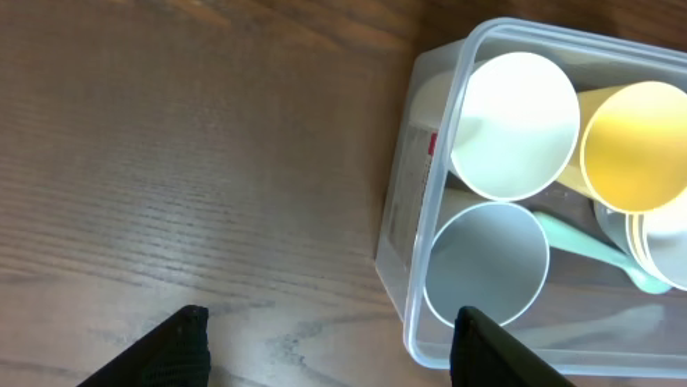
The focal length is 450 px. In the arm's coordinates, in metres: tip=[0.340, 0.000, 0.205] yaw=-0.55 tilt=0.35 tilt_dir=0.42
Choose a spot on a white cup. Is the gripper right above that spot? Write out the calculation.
White cup: at (488, 265)
Going straight down, the gripper lands at: (258, 165)
Offset right in the image ≈ 0.141 m
Offset up in the image ≈ -0.058 m
Image right, in the arm's axes = (cos(yaw), sin(yaw)) = (cos(-0.55), sin(-0.55)) = (0.853, -0.523)
Image up, in the arm's axes = (-sin(yaw), cos(yaw)) = (0.523, 0.853)
Move = offset right × image right + offset up × image up = 0.141 × (0.853, -0.523) + (-0.058) × (0.523, 0.853) = (0.090, -0.123) m
Goal = tip + move = (0.340, 0.000) + (0.090, -0.123) = (0.430, -0.123) m
Distance to move = √(0.090² + (-0.123)²) = 0.152 m
Lined up (within 0.02 m)? 0.152 ≥ 0.02, so no
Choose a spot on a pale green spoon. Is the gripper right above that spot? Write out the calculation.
Pale green spoon: at (565, 237)
Going straight down, the gripper lands at: (258, 165)
Offset right in the image ≈ 0.236 m
Offset up in the image ≈ -0.059 m
Image right, in the arm's axes = (cos(yaw), sin(yaw)) = (cos(-0.55), sin(-0.55)) = (0.853, -0.523)
Image up, in the arm's axes = (-sin(yaw), cos(yaw)) = (0.523, 0.853)
Move = offset right × image right + offset up × image up = 0.236 × (0.853, -0.523) + (-0.059) × (0.523, 0.853) = (0.170, -0.174) m
Goal = tip + move = (0.340, 0.000) + (0.170, -0.174) = (0.510, -0.174) m
Distance to move = √(0.170² + (-0.174)²) = 0.243 m
Lined up (within 0.02 m)? 0.243 ≥ 0.02, so no
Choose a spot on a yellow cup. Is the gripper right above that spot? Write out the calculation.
Yellow cup: at (633, 167)
Going straight down, the gripper lands at: (258, 165)
Offset right in the image ≈ 0.225 m
Offset up in the image ≈ 0.006 m
Image right, in the arm's axes = (cos(yaw), sin(yaw)) = (cos(-0.55), sin(-0.55)) = (0.853, -0.523)
Image up, in the arm's axes = (-sin(yaw), cos(yaw)) = (0.523, 0.853)
Move = offset right × image right + offset up × image up = 0.225 × (0.853, -0.523) + 0.006 × (0.523, 0.853) = (0.195, -0.113) m
Goal = tip + move = (0.340, 0.000) + (0.195, -0.113) = (0.535, -0.113) m
Distance to move = √(0.195² + (-0.113)²) = 0.225 m
Lined up (within 0.02 m)? 0.225 ≥ 0.02, so no
